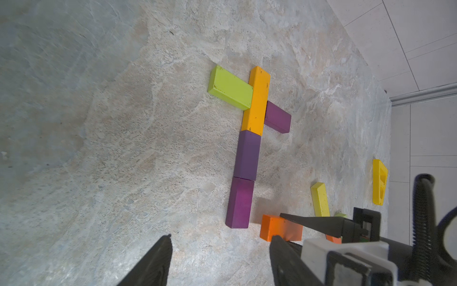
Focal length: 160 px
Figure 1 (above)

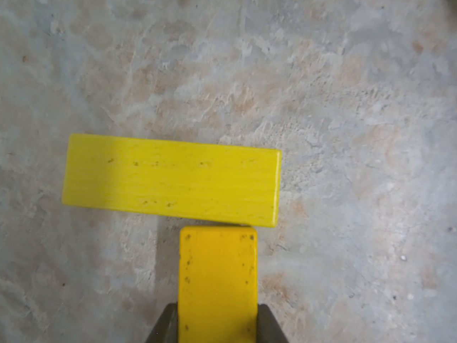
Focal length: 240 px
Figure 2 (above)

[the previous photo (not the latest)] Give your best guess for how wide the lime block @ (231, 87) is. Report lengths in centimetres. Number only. 3.4
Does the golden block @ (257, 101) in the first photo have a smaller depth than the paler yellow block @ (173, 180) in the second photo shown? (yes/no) no
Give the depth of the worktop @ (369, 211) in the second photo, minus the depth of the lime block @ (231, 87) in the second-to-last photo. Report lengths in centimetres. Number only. -10.2
